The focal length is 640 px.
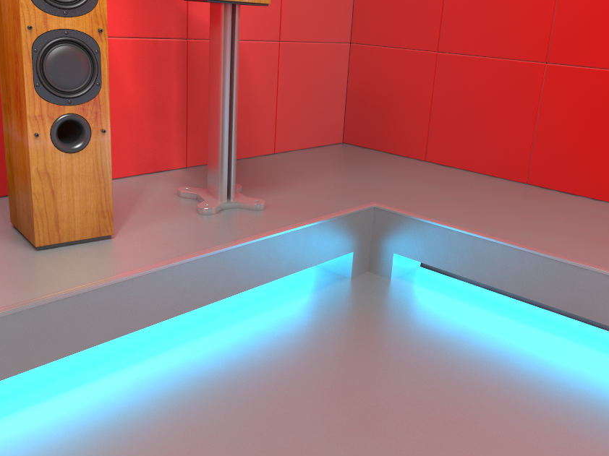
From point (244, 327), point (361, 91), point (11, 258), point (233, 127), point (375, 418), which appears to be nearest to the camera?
point (375, 418)

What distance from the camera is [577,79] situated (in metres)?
2.45

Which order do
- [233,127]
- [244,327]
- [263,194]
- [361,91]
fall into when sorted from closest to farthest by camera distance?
[244,327] → [233,127] → [263,194] → [361,91]

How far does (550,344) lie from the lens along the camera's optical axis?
1859 millimetres

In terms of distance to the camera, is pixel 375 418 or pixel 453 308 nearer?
pixel 375 418

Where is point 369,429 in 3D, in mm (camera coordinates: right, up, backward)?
(144, -448, -1432)

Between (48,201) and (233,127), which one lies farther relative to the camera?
(233,127)

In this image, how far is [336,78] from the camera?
10.3 ft

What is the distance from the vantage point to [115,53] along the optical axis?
7.29 feet

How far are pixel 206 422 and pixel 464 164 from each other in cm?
184

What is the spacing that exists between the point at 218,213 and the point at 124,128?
57cm

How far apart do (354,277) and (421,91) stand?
1104 millimetres

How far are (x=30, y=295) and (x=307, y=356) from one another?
703 millimetres

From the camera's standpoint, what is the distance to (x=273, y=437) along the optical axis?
139 centimetres

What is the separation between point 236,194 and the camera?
7.13ft

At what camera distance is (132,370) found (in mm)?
1611

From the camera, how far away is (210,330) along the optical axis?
6.00 ft

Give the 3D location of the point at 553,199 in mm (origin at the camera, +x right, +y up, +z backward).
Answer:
(966, 109, -2456)

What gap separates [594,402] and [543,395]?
0.12 m

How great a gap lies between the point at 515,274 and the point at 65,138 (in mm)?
1337

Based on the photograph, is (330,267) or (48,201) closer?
(48,201)

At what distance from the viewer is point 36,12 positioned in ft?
4.87

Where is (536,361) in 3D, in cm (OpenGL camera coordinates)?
(64, -37, -176)
